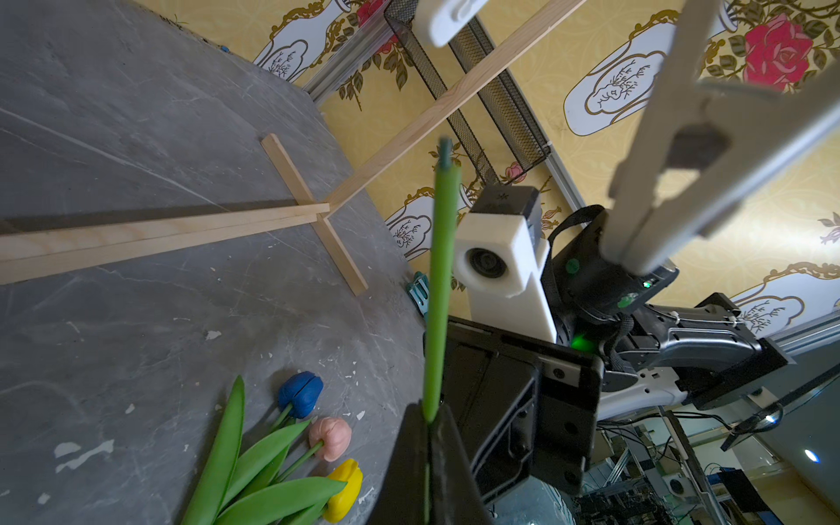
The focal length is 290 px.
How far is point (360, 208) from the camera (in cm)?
64.7
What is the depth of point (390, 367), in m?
0.461
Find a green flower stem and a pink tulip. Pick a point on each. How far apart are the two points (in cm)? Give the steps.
Green flower stem: at (307, 454), depth ≈ 27.6 cm
Pink tulip: at (330, 431), depth ≈ 28.5 cm
Difference in the image plane ≈ 2.5 cm
Depth difference = 28.5 − 27.6 = 0.9 cm
Distance = √(difference in the image plane² + depth difference²) = √(2.5² + 0.9²) = 2.7 cm
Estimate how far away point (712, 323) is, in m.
0.321
